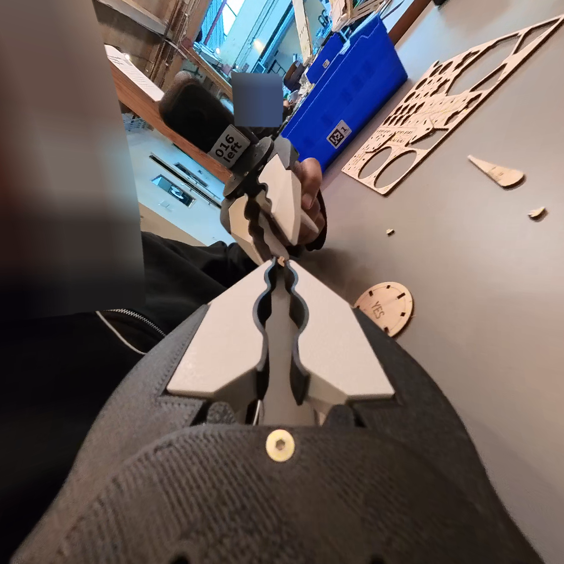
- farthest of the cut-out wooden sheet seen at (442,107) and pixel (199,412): The cut-out wooden sheet seen at (442,107)
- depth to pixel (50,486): 16.6 cm
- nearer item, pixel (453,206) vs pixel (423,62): Pixel (453,206)
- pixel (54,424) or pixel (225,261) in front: Pixel (54,424)
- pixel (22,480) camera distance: 16.0 cm
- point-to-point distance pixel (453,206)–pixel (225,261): 35.3 cm
